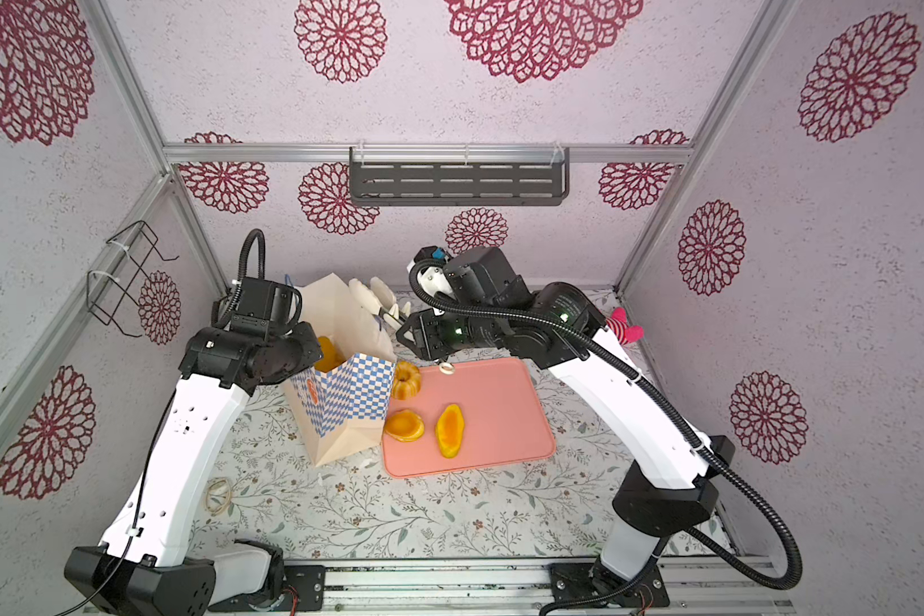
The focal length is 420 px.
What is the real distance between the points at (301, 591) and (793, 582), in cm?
69.0
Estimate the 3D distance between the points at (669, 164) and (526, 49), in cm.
45.6
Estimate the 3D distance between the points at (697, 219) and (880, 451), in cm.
56.7
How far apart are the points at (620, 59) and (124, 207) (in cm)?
102.7
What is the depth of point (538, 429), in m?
0.953
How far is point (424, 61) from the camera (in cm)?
82.1
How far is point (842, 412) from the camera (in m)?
0.660
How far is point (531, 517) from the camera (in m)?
0.837
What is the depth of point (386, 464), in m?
0.898
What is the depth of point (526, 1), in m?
0.749
